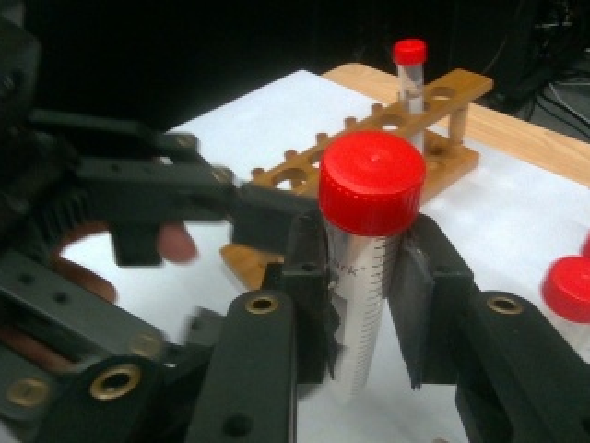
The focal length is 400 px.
Guess how far the red cap seen at (373, 170) is from the lens. [centimeters] Roughly is fine.
approx. 7 centimetres

